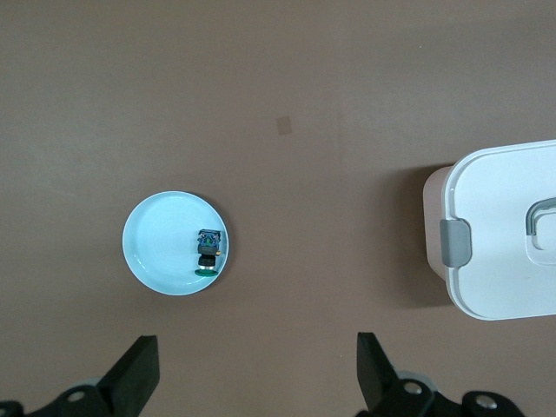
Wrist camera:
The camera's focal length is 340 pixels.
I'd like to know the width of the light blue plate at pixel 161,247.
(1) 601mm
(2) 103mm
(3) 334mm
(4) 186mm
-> 4
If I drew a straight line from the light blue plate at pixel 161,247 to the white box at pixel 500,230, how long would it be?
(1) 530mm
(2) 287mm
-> 1
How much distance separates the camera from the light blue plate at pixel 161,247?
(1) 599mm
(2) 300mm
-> 1
